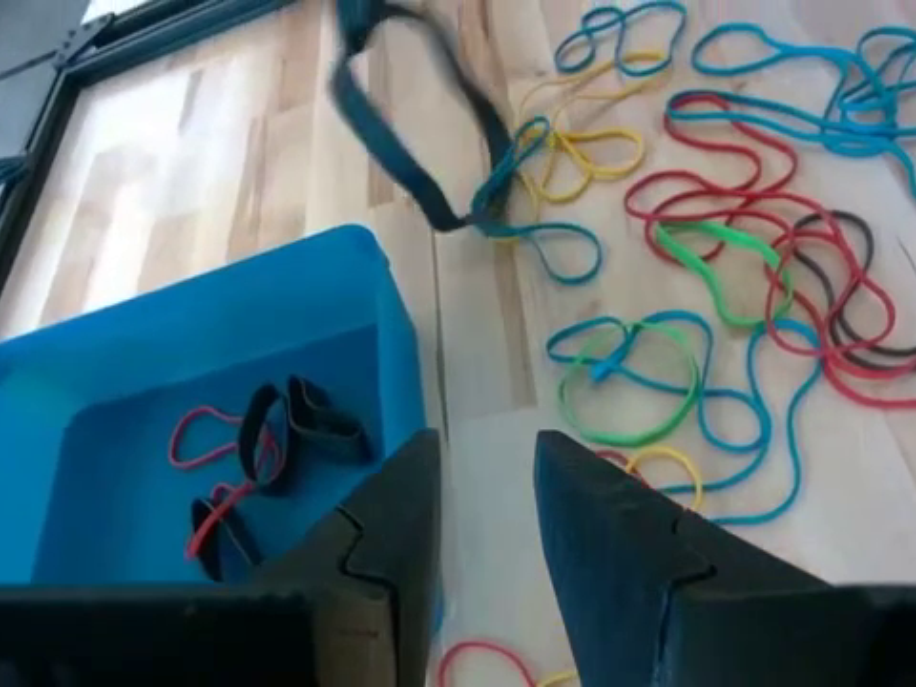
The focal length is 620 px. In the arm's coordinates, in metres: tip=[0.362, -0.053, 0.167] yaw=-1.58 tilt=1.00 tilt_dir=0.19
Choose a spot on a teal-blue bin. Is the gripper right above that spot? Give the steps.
Teal-blue bin: pixel (52, 497)
Going straight down, the gripper lands at: (586, 634)
Offset right in the picture ≈ -0.294 m
Offset up in the picture ≈ 0.089 m
Picture right, in the arm's axes = (cos(yaw), sin(yaw)) = (cos(-1.58), sin(-1.58)) = (-0.009, -1.000)
Picture up, in the arm's axes = (-sin(yaw), cos(yaw)) = (1.000, -0.009)
Move = offset right × picture right + offset up × picture up = -0.294 × (-0.009, -1.000) + 0.089 × (1.000, -0.009) = (0.092, 0.293) m
Goal = tip + move = (0.362, -0.053) + (0.092, 0.293) = (0.454, 0.240) m
Length of the move = √(0.092² + 0.293²) = 0.307 m
Lined up (within 0.02 m)? 0.307 ≥ 0.02, so no
